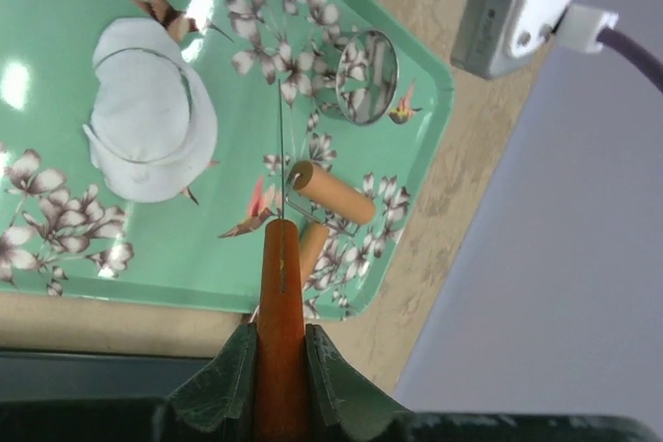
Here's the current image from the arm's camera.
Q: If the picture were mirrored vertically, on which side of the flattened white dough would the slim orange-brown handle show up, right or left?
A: right
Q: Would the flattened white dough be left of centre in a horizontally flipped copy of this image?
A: no
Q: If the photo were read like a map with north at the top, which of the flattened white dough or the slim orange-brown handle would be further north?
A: the flattened white dough
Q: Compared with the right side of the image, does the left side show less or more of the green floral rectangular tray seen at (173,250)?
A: more
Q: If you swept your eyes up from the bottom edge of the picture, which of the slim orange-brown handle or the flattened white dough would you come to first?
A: the slim orange-brown handle
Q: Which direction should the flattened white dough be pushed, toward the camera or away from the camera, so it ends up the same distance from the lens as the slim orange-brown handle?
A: toward the camera
